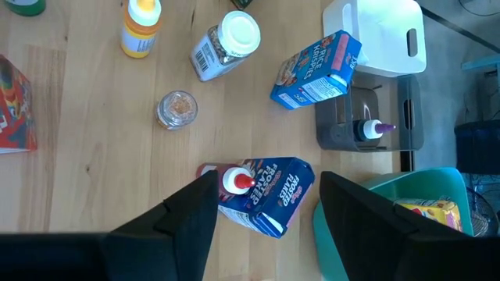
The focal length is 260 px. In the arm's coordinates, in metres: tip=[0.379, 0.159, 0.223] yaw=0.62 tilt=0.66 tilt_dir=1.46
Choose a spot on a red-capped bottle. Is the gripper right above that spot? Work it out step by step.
Red-capped bottle: at (236, 181)
Spot straight below the gripper: (170, 172)
Error right in the picture ≈ 0.048 m
Error up in the picture ≈ -0.007 m
Picture right, in the arm's axes = (cos(yaw), sin(yaw)) = (cos(0.62), sin(0.62)) = (0.814, 0.581)
Picture up, in the arm's axes = (-sin(yaw), cos(yaw)) = (-0.581, 0.814)
Move = error right × picture right + error up × picture up = 0.048 × (0.814, 0.581) + (-0.007) × (-0.581, 0.814) = (0.043, 0.022) m
Goal = tip + move = (0.379, 0.159) + (0.043, 0.022) = (0.422, 0.181) m
Distance to move = √(0.043² + 0.022²) = 0.048 m
Lined up (within 0.02 m)? 0.048 ≥ 0.02, so no
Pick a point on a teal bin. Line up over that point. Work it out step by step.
Teal bin: at (330, 251)
Spot straight below the gripper: (170, 172)
Error right in the picture ≈ 0.236 m
Error up in the picture ≈ -0.120 m
Picture right, in the arm's axes = (cos(yaw), sin(yaw)) = (cos(0.62), sin(0.62)) = (0.814, 0.581)
Picture up, in the arm's axes = (-sin(yaw), cos(yaw)) = (-0.581, 0.814)
Move = error right × picture right + error up × picture up = 0.236 × (0.814, 0.581) + (-0.120) × (-0.581, 0.814) = (0.262, 0.039) m
Goal = tip + move = (0.379, 0.159) + (0.262, 0.039) = (0.641, 0.198) m
Distance to move = √(0.262² + 0.039²) = 0.265 m
Lined up to begin with (within 0.02 m)? 0.265 ≥ 0.02, so no
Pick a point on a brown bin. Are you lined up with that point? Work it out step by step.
Brown bin: at (344, 126)
Spot straight below the gripper: (170, 172)
Error right in the picture ≈ 0.247 m
Error up in the picture ≈ 0.072 m
Picture right, in the arm's axes = (cos(yaw), sin(yaw)) = (cos(0.62), sin(0.62)) = (0.814, 0.581)
Picture up, in the arm's axes = (-sin(yaw), cos(yaw)) = (-0.581, 0.814)
Move = error right × picture right + error up × picture up = 0.247 × (0.814, 0.581) + 0.072 × (-0.581, 0.814) = (0.159, 0.202) m
Goal = tip + move = (0.379, 0.159) + (0.159, 0.202) = (0.538, 0.361) m
Distance to move = √(0.159² + 0.202²) = 0.257 m
Lined up (within 0.02 m)? 0.257 ≥ 0.02, so no
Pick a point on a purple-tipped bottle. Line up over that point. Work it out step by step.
Purple-tipped bottle: at (371, 129)
Spot straight below the gripper: (170, 172)
Error right in the picture ≈ 0.263 m
Error up in the picture ≈ 0.064 m
Picture right, in the arm's axes = (cos(yaw), sin(yaw)) = (cos(0.62), sin(0.62)) = (0.814, 0.581)
Picture up, in the arm's axes = (-sin(yaw), cos(yaw)) = (-0.581, 0.814)
Move = error right × picture right + error up × picture up = 0.263 × (0.814, 0.581) + 0.064 × (-0.581, 0.814) = (0.177, 0.205) m
Goal = tip + move = (0.379, 0.159) + (0.177, 0.205) = (0.556, 0.364) m
Distance to move = √(0.177² + 0.205²) = 0.271 m
Lined up to begin with (within 0.02 m)? 0.271 ≥ 0.02, so no
